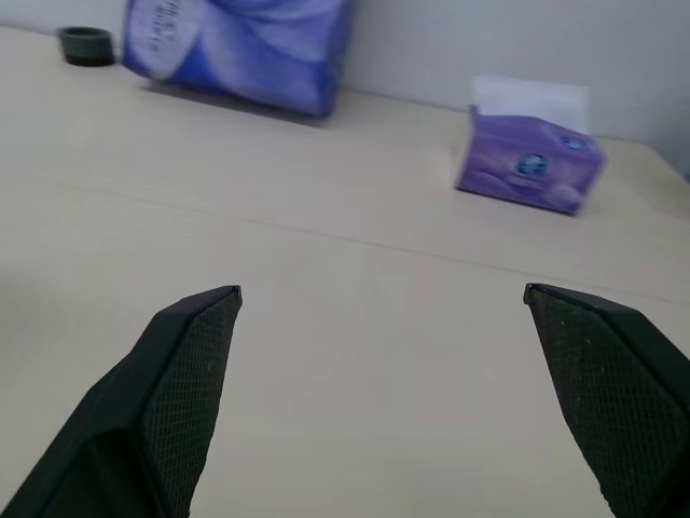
Input: Where in the image can you see the small purple tissue box?
Output: (527, 161)
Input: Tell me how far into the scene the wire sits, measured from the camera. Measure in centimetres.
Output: No wire visible.
